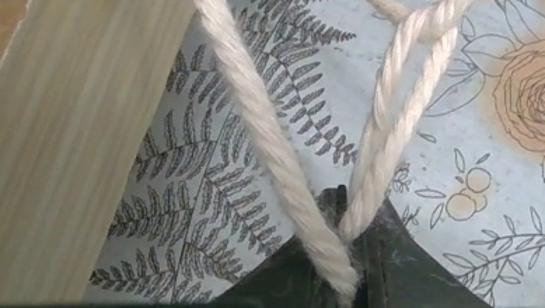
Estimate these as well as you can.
Point <112, 209> appears at a camera distance of 13.8 centimetres.
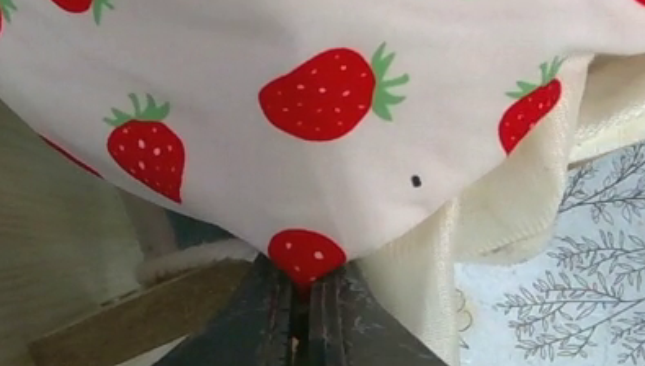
Point <95, 75> appears at a camera distance of 12.1 centimetres.
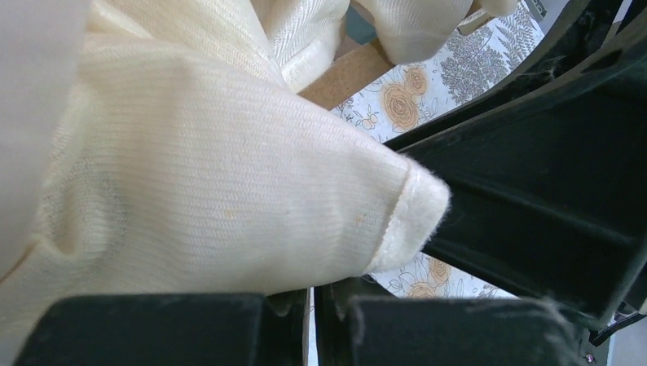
Point <532, 23> appears at a camera distance of 51.9 centimetres.
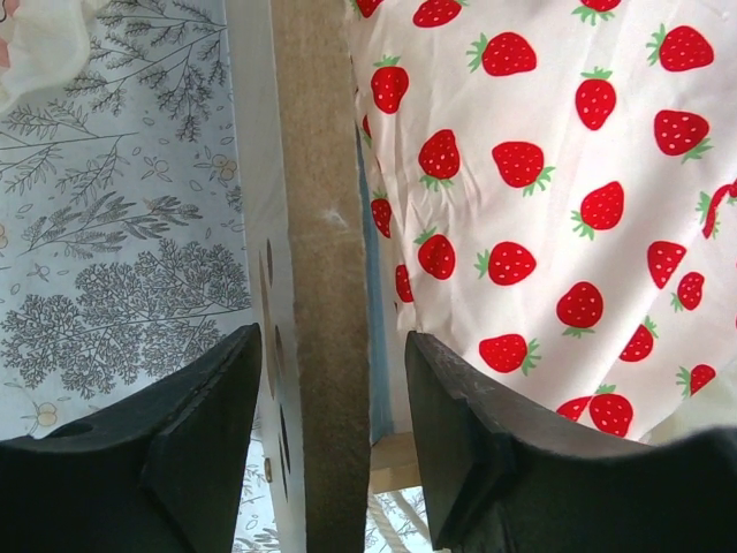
Point <160, 399> appears at a camera distance of 8.8 centimetres.
